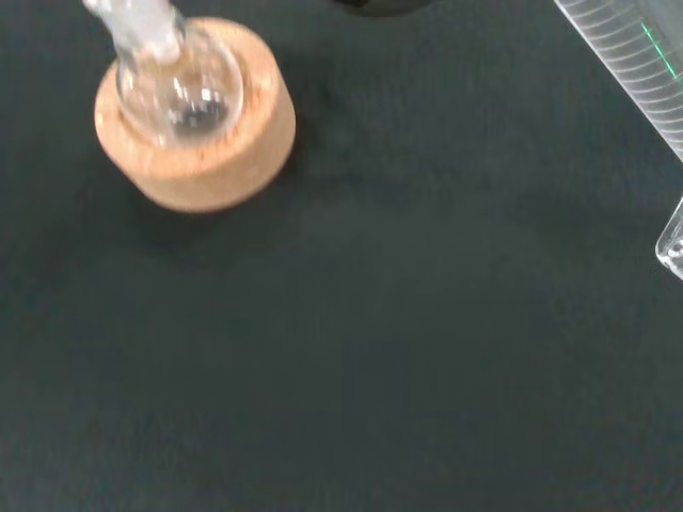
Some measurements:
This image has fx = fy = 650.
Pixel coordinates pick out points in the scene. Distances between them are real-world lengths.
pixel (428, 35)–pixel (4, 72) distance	21.2 cm.
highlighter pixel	Not in this picture.
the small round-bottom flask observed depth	25.1 cm.
